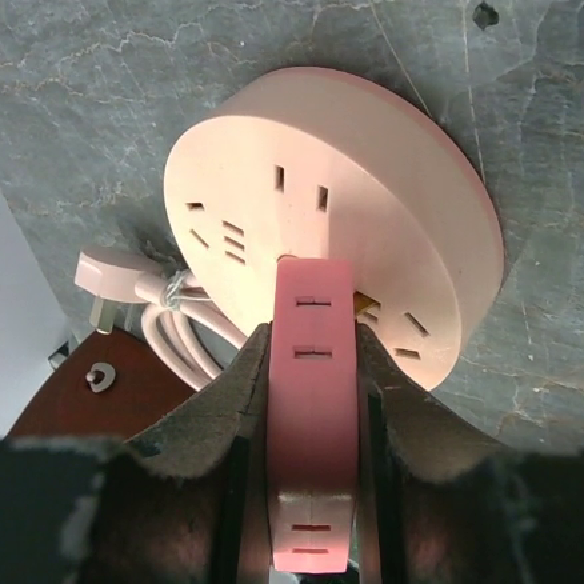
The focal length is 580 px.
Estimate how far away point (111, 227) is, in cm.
28.0
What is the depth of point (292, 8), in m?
0.145
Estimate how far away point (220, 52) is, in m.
0.168
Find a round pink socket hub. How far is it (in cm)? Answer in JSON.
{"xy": [316, 171], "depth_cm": 13.4}
